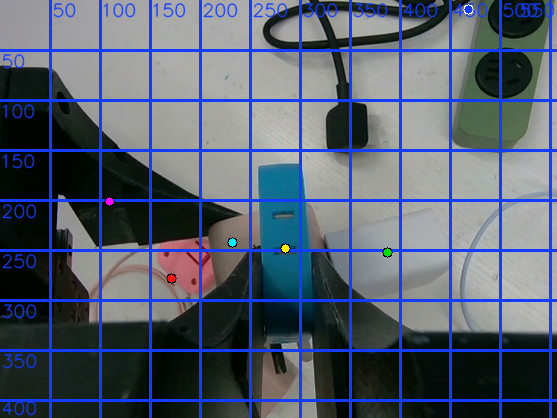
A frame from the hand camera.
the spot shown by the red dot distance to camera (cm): 32.8
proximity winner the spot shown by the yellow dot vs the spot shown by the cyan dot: spot shown by the yellow dot
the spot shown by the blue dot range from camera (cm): 30.0
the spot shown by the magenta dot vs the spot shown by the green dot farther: spot shown by the green dot
